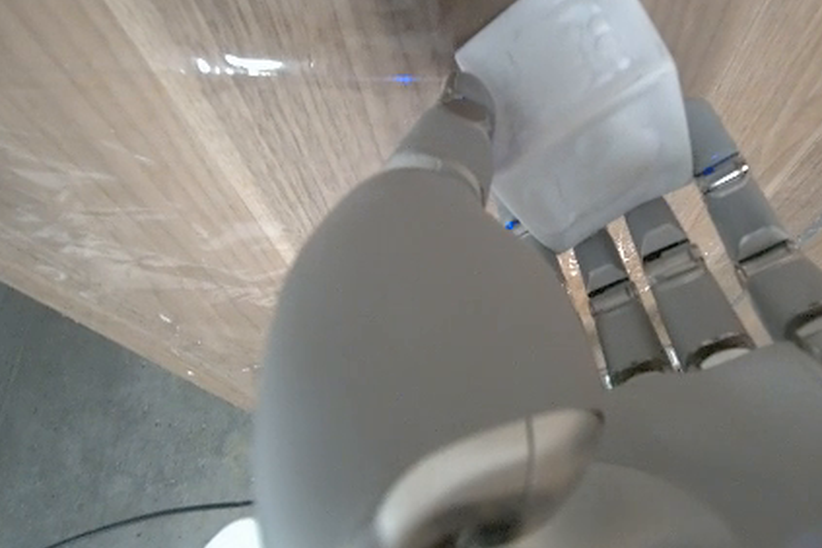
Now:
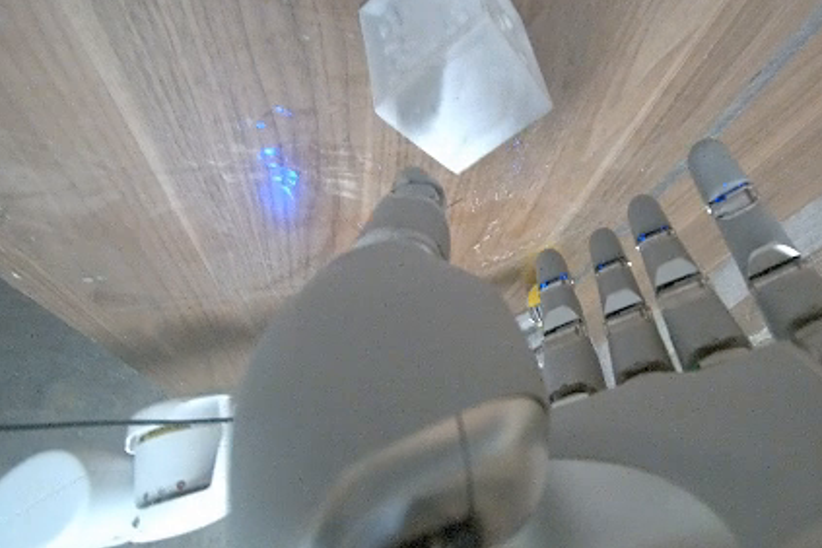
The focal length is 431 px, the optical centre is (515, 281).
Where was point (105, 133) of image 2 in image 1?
[247, 243]
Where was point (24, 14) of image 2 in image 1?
[167, 149]
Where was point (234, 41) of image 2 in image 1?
[358, 134]
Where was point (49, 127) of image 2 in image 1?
[199, 246]
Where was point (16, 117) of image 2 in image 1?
[172, 242]
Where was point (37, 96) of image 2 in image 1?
[187, 221]
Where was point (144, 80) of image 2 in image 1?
[277, 189]
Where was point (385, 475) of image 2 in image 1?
moved
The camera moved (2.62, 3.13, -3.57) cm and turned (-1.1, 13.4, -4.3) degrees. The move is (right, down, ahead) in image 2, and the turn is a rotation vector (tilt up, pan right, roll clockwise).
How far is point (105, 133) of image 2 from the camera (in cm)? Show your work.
Match in image 1: (247, 243)
Lens distortion: small, but non-square pixels can throw off triangulation
Depth: about 19.1 cm
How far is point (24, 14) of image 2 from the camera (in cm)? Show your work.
Match in image 1: (167, 149)
Lens distortion: small, but non-square pixels can throw off triangulation
Depth: about 14.6 cm
